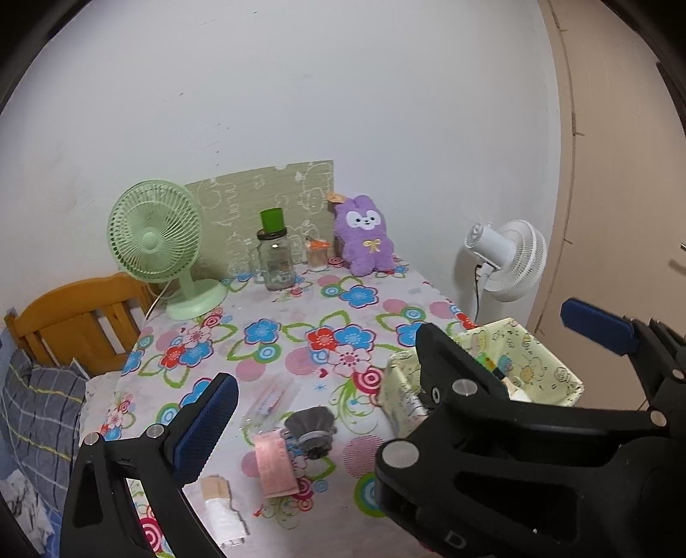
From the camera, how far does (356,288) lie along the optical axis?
603mm

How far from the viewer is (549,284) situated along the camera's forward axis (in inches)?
40.43

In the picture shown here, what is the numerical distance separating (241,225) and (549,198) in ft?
4.25

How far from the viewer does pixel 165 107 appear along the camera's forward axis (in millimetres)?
413

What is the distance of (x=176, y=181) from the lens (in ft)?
1.73

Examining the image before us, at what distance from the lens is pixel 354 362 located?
1.325 feet

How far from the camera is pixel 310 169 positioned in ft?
2.06

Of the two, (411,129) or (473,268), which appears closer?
(411,129)

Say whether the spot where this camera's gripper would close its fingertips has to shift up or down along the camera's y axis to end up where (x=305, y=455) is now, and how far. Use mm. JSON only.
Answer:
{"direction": "down", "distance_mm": 149}

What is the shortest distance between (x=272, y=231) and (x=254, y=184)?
17.1cm

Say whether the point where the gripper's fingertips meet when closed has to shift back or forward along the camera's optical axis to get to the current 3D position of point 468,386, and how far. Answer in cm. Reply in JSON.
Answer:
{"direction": "back", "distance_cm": 6.6}

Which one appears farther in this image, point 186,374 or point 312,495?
point 186,374

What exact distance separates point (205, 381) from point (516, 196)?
3.859 feet

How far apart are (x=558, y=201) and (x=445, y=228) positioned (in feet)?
2.22

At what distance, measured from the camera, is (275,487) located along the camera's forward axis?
227mm

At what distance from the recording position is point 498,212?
0.86 m

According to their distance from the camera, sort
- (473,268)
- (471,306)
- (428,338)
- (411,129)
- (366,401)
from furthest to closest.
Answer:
(471,306) → (473,268) → (411,129) → (366,401) → (428,338)

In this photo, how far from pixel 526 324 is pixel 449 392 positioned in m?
1.54

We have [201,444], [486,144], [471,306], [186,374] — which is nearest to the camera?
[201,444]

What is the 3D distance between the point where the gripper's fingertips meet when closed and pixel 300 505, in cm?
20.9

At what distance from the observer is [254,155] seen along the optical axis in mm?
568

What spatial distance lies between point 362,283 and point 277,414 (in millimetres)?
379

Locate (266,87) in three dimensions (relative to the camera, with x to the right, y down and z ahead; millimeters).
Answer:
(-198, -531, 479)

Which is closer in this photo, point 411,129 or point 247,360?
point 247,360

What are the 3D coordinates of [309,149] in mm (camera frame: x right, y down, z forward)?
(-94, -390, 600)

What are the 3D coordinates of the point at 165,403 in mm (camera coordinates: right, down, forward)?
(-289, 165, 326)

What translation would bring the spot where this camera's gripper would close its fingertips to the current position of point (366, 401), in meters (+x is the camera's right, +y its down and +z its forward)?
(0.028, 0.102, 0.208)
